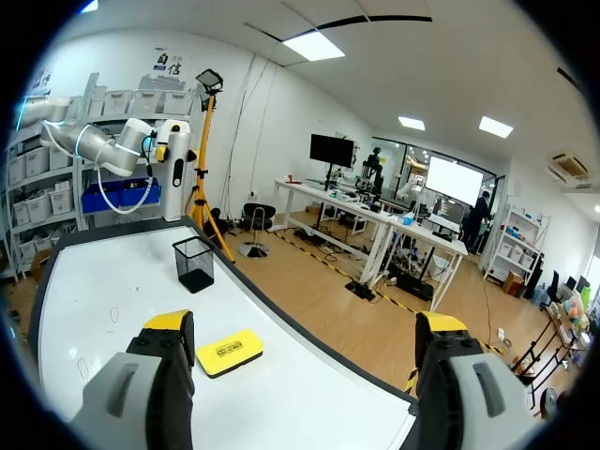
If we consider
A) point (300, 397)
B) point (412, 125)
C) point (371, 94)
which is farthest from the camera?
point (412, 125)

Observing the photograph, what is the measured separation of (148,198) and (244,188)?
62.92 inches

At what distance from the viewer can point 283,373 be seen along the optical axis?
25.6 cm

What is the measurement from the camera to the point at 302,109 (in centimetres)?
308.4

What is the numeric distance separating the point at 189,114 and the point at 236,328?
6.449ft

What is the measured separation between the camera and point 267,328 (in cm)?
34.6

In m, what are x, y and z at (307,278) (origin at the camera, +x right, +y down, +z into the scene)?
(0.020, 0.488, 1.917)

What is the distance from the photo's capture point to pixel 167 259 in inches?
18.06

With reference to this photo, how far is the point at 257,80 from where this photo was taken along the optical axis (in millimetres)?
2248

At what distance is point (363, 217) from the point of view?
1.779m

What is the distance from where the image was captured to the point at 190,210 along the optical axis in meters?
2.046

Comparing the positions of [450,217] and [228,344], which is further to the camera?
[450,217]

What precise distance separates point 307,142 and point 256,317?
3614mm

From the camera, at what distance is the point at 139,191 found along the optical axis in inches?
50.65

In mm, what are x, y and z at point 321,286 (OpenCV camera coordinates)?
(154, 543, 1834)

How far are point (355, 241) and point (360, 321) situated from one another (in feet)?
6.045

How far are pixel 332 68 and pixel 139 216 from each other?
3.355 metres

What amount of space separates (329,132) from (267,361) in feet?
14.030

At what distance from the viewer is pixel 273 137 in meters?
2.889

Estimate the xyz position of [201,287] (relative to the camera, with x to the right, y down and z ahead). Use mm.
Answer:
(-237, 132, 394)

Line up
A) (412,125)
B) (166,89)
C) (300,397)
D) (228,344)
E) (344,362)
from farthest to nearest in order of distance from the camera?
(412,125) → (166,89) → (344,362) → (228,344) → (300,397)

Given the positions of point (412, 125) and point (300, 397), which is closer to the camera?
point (300, 397)

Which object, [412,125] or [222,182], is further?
[412,125]
